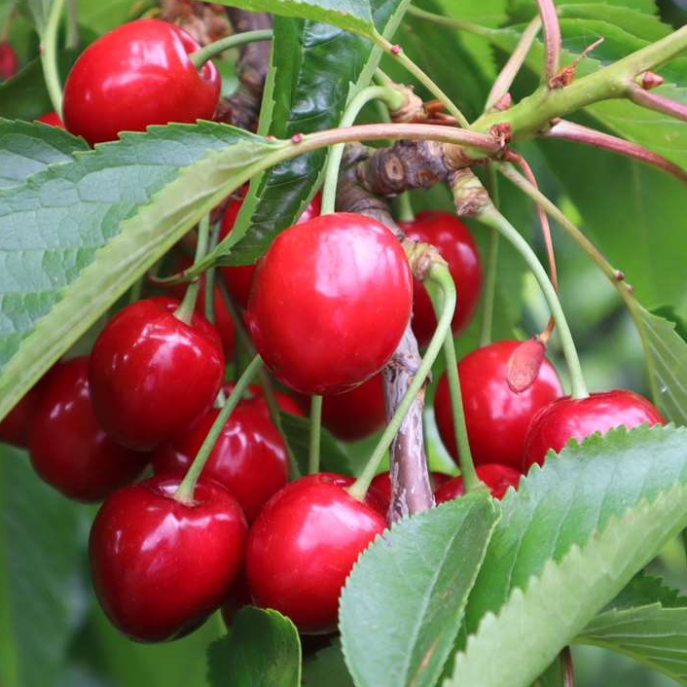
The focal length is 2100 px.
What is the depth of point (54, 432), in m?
0.32
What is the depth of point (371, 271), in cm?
27.3
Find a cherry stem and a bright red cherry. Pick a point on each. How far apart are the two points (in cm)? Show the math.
Cherry stem: at (417, 382), depth ≈ 28.4 cm
Bright red cherry: at (330, 302), depth ≈ 27.1 cm
Offset in the image plane ≈ 1.6 cm
Depth offset = 28.4 - 27.1 = 1.3 cm
Straight-line distance = √(offset in the image plane² + depth offset²) = √(1.6² + 1.3²) = 2.1 cm
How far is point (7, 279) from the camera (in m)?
0.26
